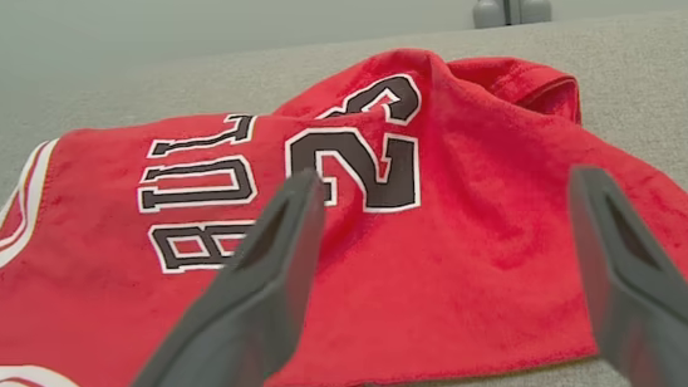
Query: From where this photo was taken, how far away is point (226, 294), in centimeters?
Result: About 8.6 centimeters.
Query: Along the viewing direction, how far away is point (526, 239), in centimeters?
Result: Depth: 29.5 centimeters.
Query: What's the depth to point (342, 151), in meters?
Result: It's roughly 0.322 meters from the lens.
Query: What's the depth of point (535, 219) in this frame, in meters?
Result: It's about 0.298 meters away.
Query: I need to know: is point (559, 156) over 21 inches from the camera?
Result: No
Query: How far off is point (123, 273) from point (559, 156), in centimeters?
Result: Roughly 22.7 centimeters.
